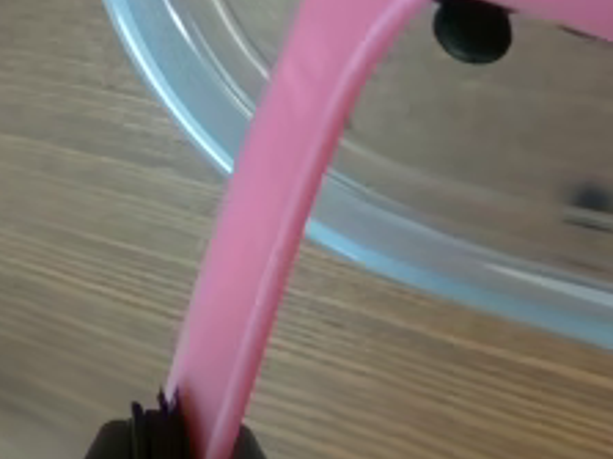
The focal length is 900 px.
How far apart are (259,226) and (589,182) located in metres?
0.11

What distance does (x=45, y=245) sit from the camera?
0.976ft

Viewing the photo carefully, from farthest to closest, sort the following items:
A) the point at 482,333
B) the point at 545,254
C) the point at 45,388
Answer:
the point at 45,388
the point at 482,333
the point at 545,254

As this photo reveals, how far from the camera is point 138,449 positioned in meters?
0.08

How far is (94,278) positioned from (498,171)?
0.15m

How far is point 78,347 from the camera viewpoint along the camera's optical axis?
338 millimetres

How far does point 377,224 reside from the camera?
21.6cm

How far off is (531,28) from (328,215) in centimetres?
7.5

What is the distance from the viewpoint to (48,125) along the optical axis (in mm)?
249

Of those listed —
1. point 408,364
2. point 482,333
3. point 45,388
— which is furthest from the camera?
point 45,388

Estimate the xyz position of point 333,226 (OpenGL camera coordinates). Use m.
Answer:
(0.006, 0.001, -0.223)

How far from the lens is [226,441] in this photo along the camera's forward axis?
0.08 meters

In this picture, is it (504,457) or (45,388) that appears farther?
(45,388)

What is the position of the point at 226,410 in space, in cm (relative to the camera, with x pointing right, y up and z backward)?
(-0.8, -1.6, -8.3)

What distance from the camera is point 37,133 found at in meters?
0.26

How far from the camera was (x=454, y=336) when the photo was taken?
232 mm

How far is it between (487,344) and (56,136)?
0.426 feet

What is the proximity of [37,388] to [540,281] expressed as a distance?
253mm

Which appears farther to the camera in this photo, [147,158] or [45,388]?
[45,388]

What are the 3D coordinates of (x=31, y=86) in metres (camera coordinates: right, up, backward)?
(-0.077, 0.040, -0.240)

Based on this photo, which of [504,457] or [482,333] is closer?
[482,333]

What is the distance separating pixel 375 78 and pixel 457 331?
7.4 cm

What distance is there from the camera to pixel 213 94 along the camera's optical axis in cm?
10.6
